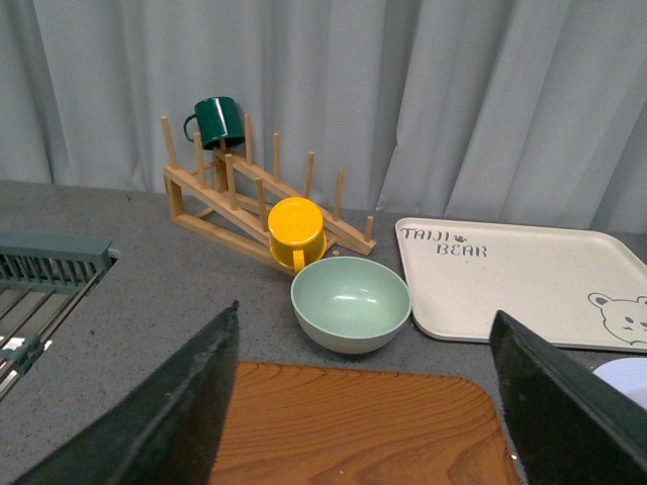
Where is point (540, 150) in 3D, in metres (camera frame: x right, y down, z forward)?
(0.361, -0.164, 0.666)

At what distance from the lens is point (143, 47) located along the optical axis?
2.059 feet

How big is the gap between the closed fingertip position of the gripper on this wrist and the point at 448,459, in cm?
31.7

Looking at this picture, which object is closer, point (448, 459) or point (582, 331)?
point (448, 459)

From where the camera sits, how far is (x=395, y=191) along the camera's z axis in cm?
72.1

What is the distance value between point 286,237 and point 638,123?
0.618 m

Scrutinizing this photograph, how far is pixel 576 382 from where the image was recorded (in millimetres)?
73

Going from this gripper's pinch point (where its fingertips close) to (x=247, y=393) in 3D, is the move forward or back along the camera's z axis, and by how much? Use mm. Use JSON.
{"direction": "forward", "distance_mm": 293}

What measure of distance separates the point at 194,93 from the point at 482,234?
0.546 metres

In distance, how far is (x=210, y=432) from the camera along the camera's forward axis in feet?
0.270

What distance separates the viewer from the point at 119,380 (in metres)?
0.408

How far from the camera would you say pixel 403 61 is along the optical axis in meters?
0.615

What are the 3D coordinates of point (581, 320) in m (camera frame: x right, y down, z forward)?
(0.345, 0.096, 0.533)

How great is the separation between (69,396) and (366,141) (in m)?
0.532

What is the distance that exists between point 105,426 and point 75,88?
2.463ft

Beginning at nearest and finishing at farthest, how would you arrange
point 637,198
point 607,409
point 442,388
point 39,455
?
point 607,409 → point 39,455 → point 442,388 → point 637,198

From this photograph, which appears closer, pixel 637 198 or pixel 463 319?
pixel 463 319

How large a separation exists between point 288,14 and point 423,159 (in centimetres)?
30.5

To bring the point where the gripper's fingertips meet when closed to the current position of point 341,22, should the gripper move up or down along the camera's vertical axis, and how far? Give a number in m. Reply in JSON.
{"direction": "up", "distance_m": 0.342}

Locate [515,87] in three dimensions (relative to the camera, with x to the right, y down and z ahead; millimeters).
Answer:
(288, -242, 601)

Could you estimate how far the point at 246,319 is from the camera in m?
0.492

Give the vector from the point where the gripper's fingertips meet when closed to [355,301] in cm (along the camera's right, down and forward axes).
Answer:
(3.0, 4.9, 41.0)

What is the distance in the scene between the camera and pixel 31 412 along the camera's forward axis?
37.3 cm

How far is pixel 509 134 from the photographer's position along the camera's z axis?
0.642m

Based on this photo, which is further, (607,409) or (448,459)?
(448,459)

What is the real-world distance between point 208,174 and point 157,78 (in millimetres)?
170

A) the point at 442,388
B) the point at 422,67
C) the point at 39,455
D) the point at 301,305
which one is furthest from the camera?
the point at 422,67
